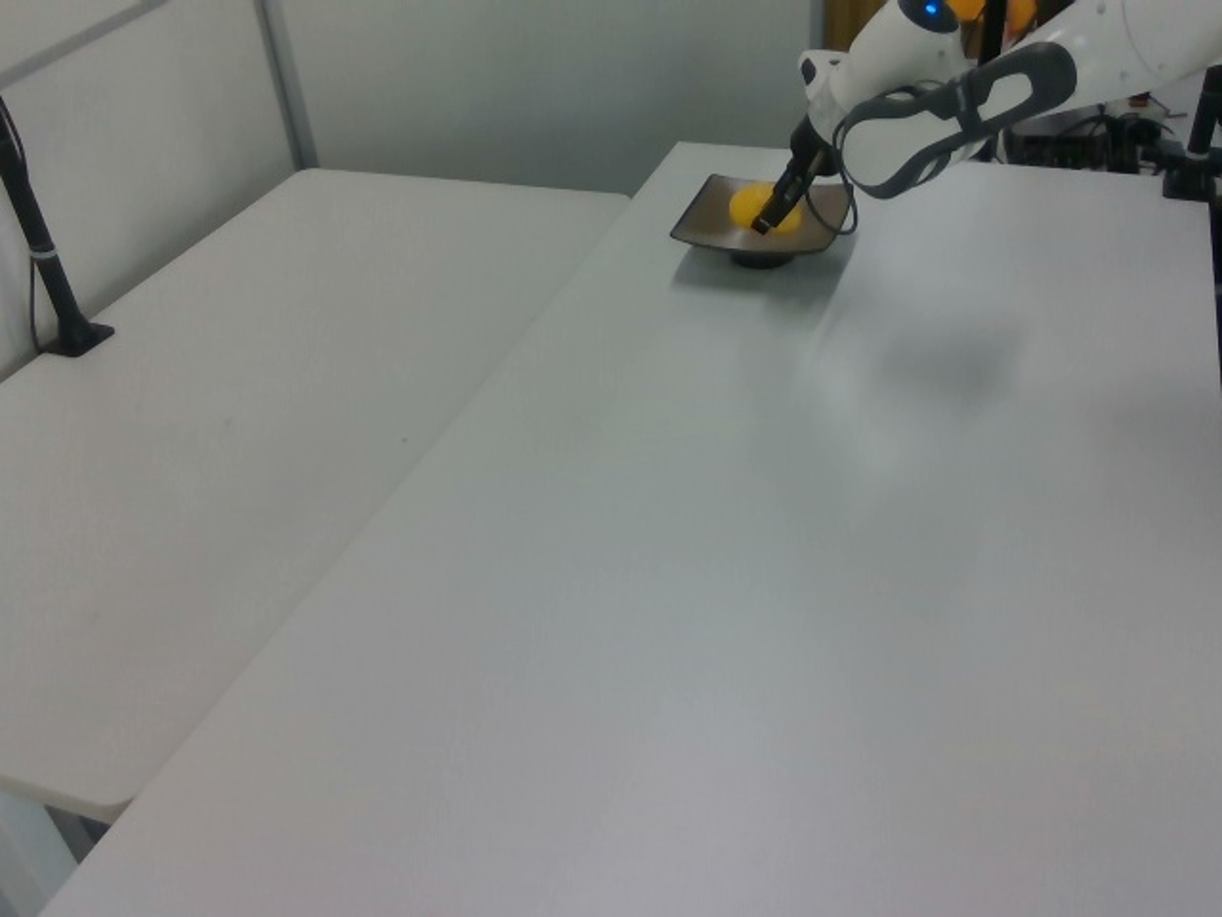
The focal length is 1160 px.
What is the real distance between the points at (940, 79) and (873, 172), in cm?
13.1
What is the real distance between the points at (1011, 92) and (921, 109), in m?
0.092
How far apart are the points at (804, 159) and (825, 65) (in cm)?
10.6
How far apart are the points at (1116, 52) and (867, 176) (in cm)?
26.0
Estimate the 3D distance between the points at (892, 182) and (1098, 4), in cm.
24.7
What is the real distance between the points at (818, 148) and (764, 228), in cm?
14.6
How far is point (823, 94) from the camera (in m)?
1.314
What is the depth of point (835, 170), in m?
1.386
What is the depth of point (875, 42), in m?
1.229
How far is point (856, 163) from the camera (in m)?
1.204
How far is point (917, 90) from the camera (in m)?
1.211
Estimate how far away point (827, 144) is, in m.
1.368
